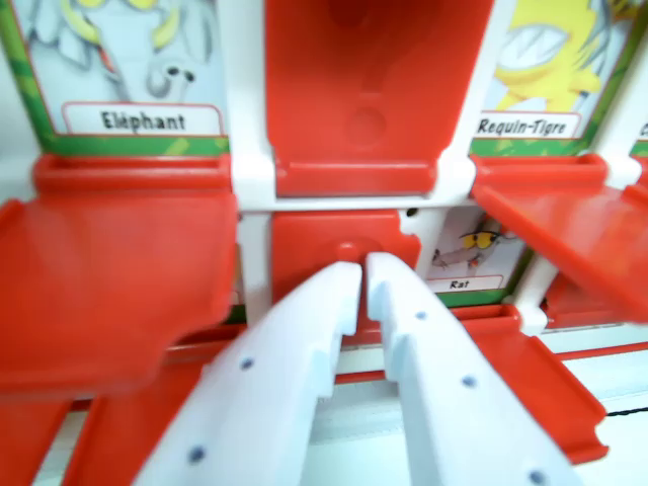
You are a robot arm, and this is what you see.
Looking at the spot at (152, 126) and the Rat card located at (468, 258), the one further back is the Rat card located at (468, 258).
Looking at the spot at (632, 442) and the spot at (295, 23), the one further back is the spot at (632, 442).
Looking at the spot at (191, 172) and the spot at (222, 344), the one further back is the spot at (222, 344).
In this image, the depth of the spot at (540, 288) is roughly 8.2 centimeters.
The spot at (543, 426) appears at a camera distance of 6.3 centimeters.
The distance separating the spot at (222, 344) and the Rat card located at (468, 258) is roughly 5.7 centimeters.
